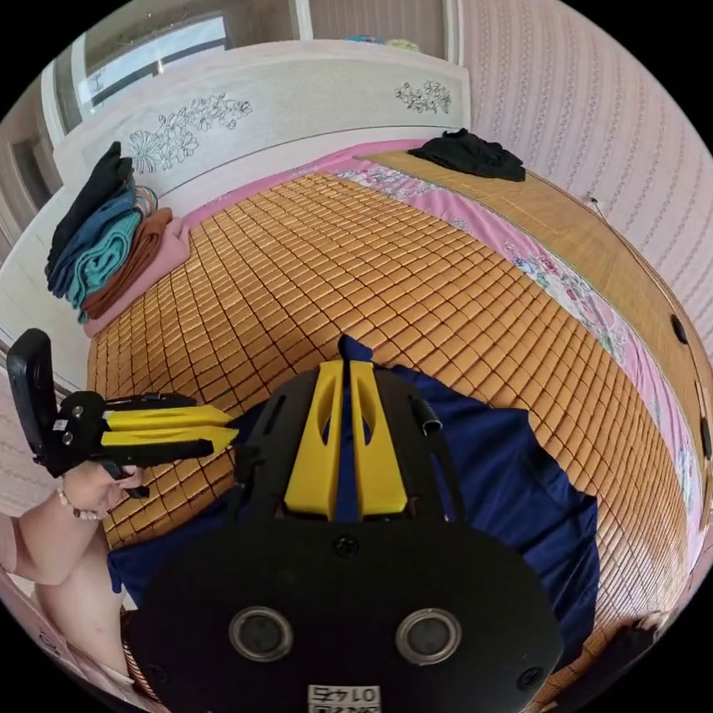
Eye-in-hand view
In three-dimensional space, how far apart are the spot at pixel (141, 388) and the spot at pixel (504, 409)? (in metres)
Roughly 0.467 metres in a straight line.
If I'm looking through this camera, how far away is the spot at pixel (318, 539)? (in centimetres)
Maybe 4.3 centimetres.
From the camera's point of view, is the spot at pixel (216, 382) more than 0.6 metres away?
no
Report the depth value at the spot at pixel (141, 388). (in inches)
9.8 inches.
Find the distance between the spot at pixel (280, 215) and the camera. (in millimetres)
Close to 448 millimetres.
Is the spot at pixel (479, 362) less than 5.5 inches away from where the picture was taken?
no
